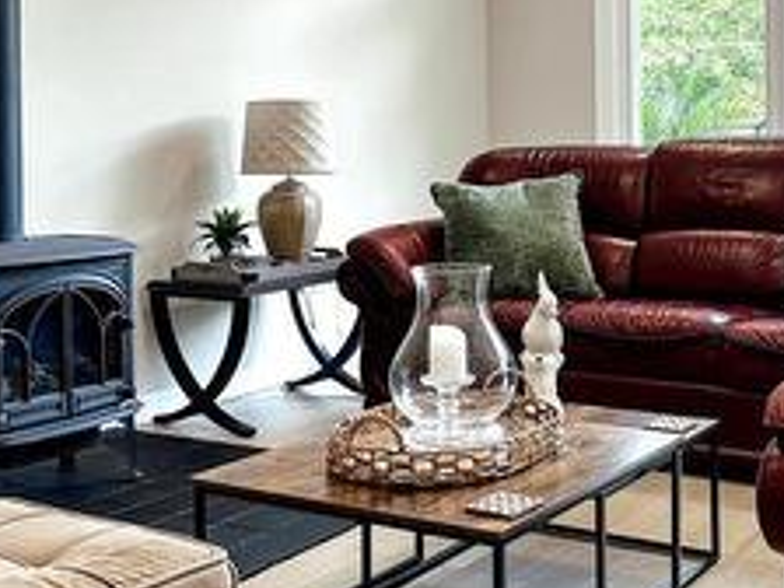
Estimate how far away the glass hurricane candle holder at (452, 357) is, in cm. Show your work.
Opposite edges: (452, 263), (452, 449)
True size ≈ 36.2 cm
Size in pixels = 449 − 263 = 186 px
Focal length ≈ 1240 px
Depth = focal length × true size / size in pixels = 1240 × 36.2 / 186 = 241.3 cm
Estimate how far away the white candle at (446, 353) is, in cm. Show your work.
Opposite edges: (449, 324), (448, 390)
True size ≈ 12.7 cm
Size in pixels = √((449 − 448)² + (390 − 324)²) = 66 px
Depth = focal length × true size / size in pixels = 1240 × 12.7 / 66 = 238.6 cm
